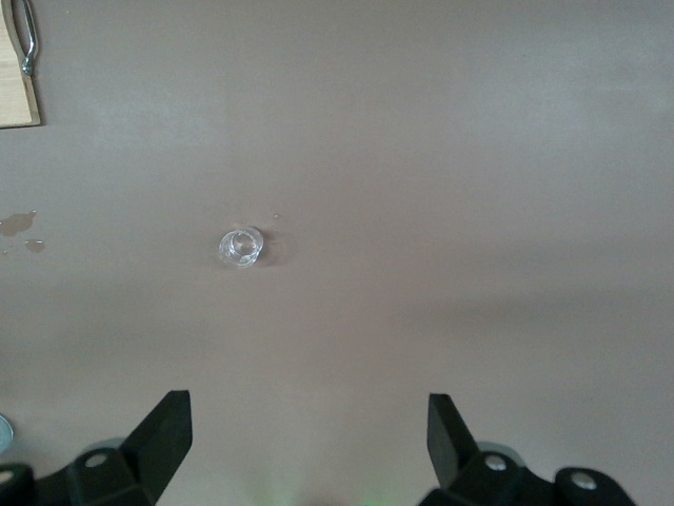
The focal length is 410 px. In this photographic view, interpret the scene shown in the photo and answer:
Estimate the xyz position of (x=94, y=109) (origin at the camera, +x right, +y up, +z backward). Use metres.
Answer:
(-0.324, 0.192, -0.533)

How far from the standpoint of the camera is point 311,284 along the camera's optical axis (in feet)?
1.918

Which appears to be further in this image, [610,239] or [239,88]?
[610,239]

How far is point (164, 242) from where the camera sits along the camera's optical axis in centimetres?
57.2

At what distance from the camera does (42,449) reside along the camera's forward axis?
646 millimetres

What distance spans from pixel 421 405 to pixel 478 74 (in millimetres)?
480

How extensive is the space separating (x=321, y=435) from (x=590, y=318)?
0.443m

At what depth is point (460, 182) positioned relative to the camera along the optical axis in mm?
553

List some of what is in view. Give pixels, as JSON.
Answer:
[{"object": "small clear glass", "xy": [241, 246]}]

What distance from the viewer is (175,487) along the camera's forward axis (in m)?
0.662

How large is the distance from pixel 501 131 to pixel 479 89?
6.2 cm

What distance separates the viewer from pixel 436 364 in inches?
24.11

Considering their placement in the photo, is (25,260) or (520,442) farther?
(520,442)

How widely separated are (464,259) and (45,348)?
636 millimetres

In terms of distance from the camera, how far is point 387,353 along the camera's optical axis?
608 mm

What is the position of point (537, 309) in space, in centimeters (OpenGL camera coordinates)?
(28.9, -8.0, -59.3)

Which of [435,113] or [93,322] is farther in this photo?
[93,322]

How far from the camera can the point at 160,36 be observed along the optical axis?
514 mm
